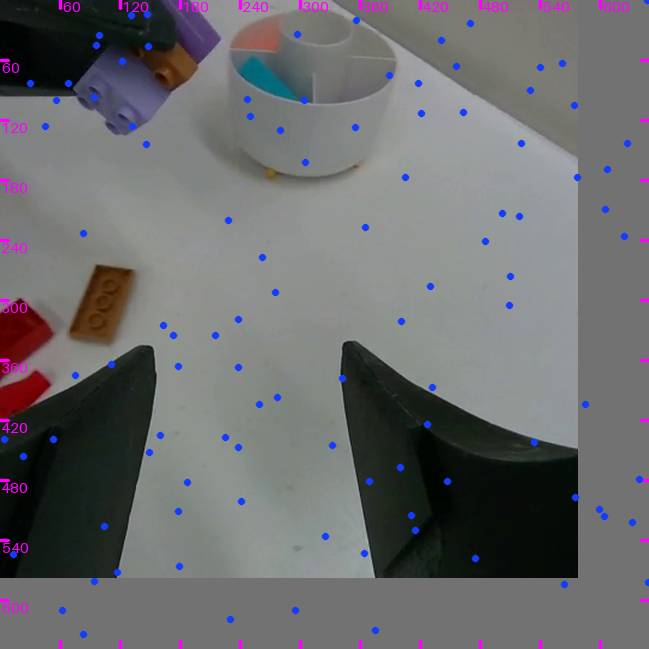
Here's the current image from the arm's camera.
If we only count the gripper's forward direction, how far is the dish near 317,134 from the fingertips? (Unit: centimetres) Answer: 27.1
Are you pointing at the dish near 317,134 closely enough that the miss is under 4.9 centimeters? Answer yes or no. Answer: No
